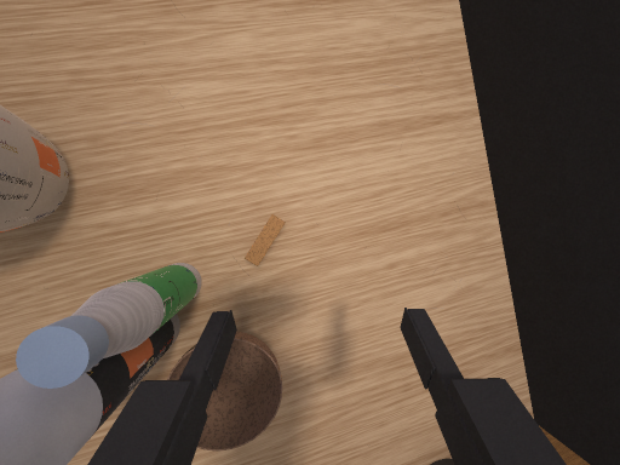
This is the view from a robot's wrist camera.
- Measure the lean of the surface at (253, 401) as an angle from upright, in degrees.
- around 34 degrees
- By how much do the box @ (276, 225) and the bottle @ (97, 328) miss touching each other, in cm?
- around 5.3 cm
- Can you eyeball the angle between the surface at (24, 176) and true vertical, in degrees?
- around 8 degrees
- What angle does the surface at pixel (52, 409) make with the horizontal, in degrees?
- around 66 degrees
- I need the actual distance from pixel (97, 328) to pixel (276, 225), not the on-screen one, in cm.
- around 15.8 cm
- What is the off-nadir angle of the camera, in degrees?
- around 9 degrees
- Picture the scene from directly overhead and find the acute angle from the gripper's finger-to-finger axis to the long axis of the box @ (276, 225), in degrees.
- around 56 degrees
